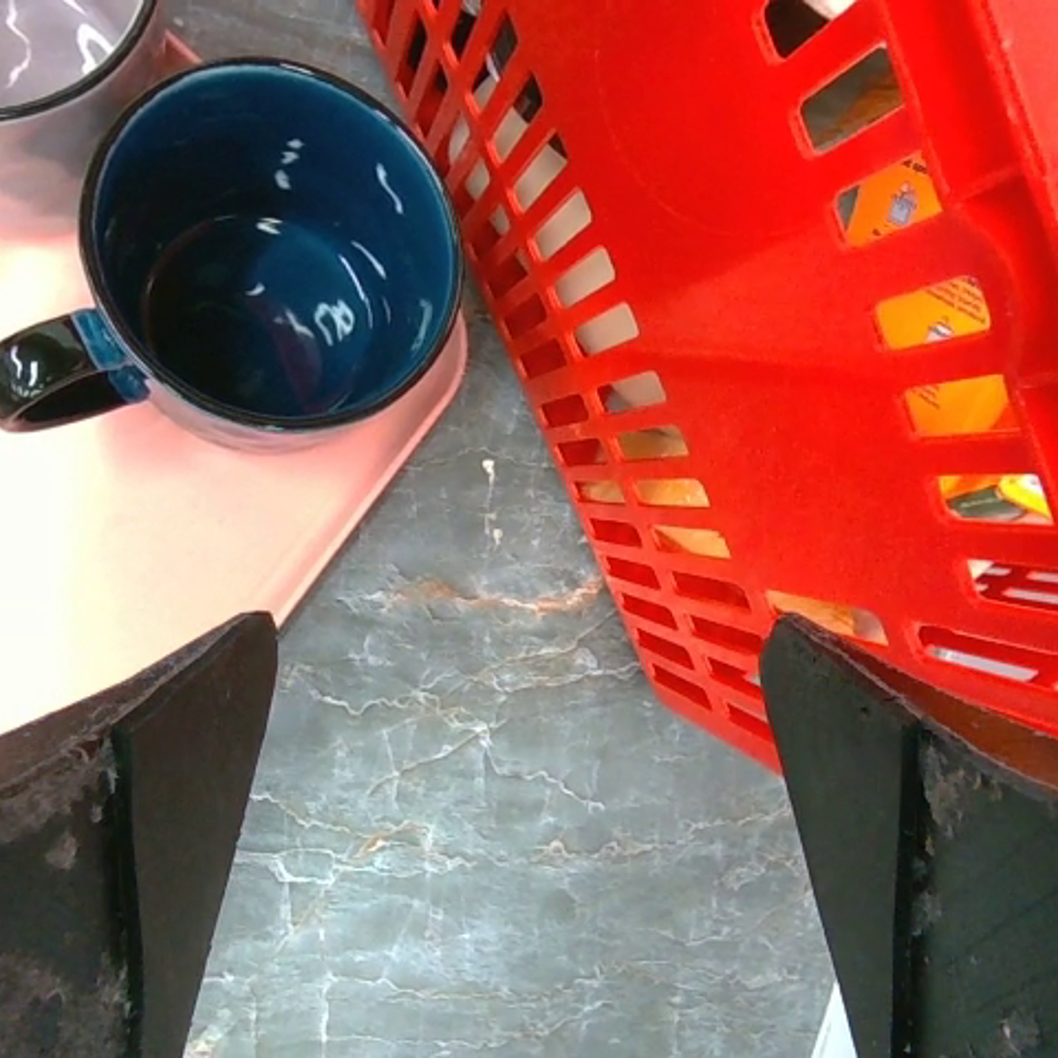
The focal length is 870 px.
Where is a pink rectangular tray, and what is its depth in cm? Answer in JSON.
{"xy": [14, 571], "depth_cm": 25.5}
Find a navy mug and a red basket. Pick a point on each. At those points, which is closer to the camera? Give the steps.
Navy mug: pixel (274, 263), depth ≈ 28.0 cm
Red basket: pixel (660, 181), depth ≈ 17.7 cm
Compare the depths: 17.7 < 28.0
Closer to the camera: red basket
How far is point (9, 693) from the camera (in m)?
0.25
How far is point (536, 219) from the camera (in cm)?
23.8
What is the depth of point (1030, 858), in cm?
7.1
